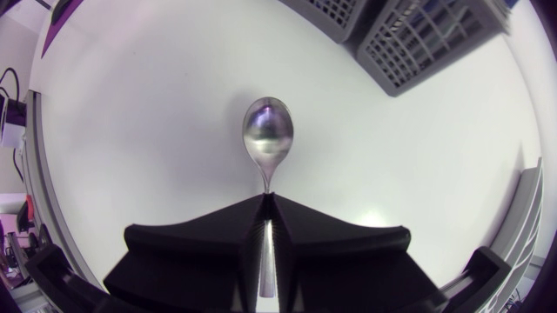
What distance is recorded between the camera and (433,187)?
0.129 m

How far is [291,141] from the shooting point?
0.105 metres

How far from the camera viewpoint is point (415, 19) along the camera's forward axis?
67mm

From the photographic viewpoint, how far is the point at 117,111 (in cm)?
15.0

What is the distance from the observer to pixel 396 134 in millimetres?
136

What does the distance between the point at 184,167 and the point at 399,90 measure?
17.4 centimetres

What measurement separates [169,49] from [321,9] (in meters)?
0.139

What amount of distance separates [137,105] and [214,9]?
11.9cm

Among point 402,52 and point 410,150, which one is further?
point 410,150

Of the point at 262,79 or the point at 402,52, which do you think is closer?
the point at 402,52

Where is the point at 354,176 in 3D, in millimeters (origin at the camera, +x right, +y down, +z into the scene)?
(62, 22, 135)

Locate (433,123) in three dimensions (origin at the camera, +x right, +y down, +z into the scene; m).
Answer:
(0.149, -0.021, 0.134)

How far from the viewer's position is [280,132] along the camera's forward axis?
101 millimetres

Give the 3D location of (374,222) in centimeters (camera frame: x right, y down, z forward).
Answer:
(8.1, 5.9, 13.0)

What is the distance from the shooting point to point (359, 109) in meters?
0.139

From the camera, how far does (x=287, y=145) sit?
105 mm

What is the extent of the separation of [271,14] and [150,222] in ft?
0.699

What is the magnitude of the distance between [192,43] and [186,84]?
42mm

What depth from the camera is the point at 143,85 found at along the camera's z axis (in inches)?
5.93

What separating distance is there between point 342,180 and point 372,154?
0.103 feet

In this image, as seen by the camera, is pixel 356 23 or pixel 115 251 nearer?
pixel 356 23
